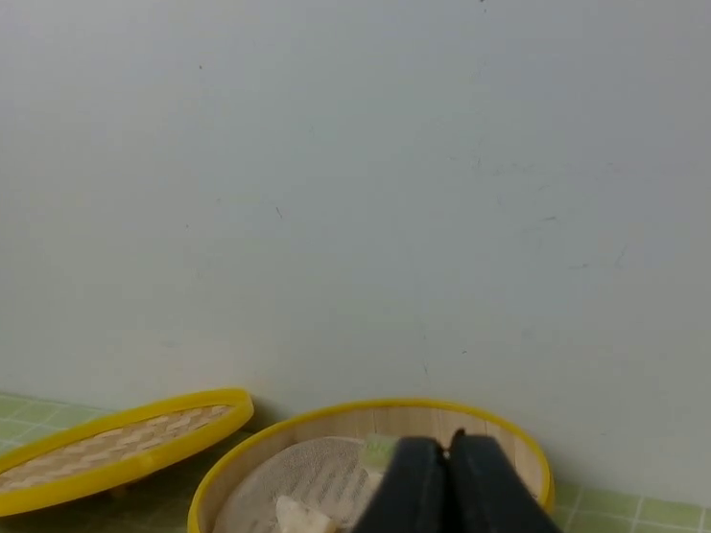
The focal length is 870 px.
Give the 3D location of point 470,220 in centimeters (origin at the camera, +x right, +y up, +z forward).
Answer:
(9.1, 3.7, 68.1)

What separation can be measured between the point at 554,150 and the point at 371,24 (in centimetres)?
17.0

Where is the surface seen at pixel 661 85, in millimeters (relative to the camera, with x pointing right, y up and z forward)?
(207, 123, 579)

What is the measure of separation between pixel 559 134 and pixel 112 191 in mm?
446

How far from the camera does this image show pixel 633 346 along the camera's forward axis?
649 mm

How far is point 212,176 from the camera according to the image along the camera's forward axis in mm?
791

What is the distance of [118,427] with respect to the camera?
34.27 inches

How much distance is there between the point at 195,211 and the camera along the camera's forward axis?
2.673ft

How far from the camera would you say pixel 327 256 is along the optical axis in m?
0.759

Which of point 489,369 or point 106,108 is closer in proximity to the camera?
point 489,369

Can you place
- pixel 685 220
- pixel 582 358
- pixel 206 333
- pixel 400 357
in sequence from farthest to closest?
pixel 206 333 → pixel 400 357 → pixel 582 358 → pixel 685 220

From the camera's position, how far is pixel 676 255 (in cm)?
61.0

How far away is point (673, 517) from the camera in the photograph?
656 mm

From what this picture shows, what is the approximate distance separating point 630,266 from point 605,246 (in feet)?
0.077

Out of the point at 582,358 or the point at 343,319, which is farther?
the point at 343,319

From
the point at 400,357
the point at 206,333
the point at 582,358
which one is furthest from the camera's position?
the point at 206,333

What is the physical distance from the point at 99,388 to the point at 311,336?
29.5cm

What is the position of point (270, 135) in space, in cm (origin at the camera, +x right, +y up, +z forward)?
(-7.2, 11.1, 74.7)

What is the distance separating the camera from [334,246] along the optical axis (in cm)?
75.3

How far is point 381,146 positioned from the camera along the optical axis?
27.47 inches

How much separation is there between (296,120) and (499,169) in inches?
7.09

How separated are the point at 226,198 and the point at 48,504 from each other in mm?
294

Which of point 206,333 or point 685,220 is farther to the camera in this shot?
point 206,333
